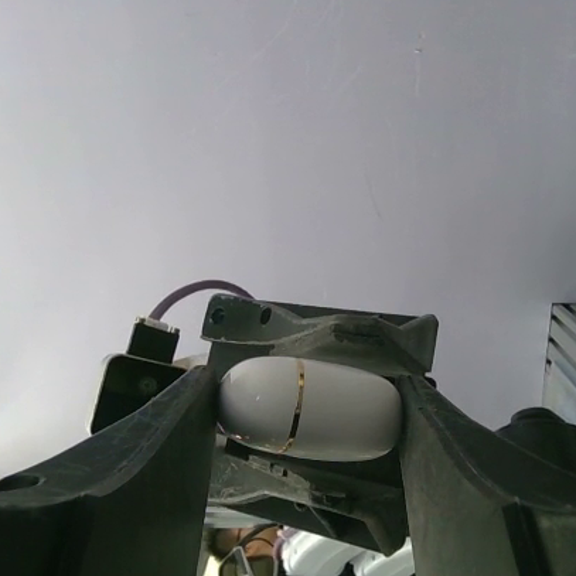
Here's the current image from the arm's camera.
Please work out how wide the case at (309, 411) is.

1 inch

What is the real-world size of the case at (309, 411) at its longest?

2 inches

